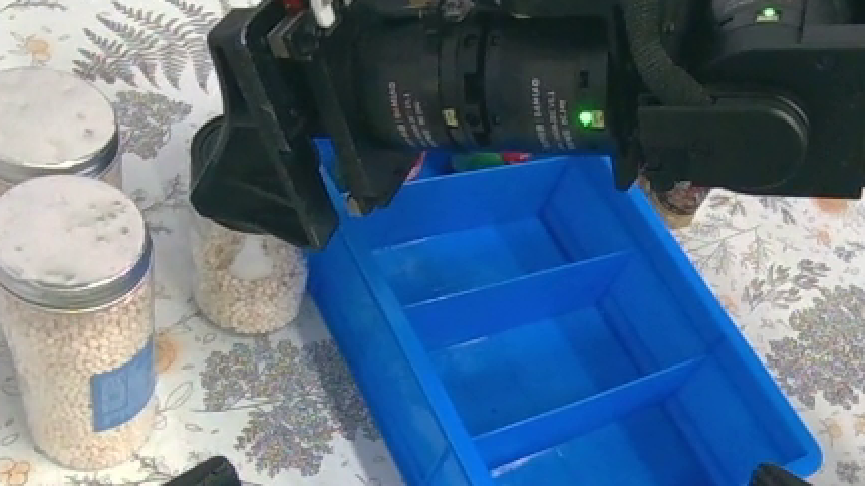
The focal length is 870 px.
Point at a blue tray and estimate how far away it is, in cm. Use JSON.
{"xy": [583, 412], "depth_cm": 48.5}
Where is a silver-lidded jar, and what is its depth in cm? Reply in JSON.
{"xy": [39, 125], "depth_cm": 34.0}
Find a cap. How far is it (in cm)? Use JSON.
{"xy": [63, 225], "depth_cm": 31.9}
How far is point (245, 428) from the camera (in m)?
0.462
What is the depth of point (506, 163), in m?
0.567
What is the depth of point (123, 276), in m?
0.319
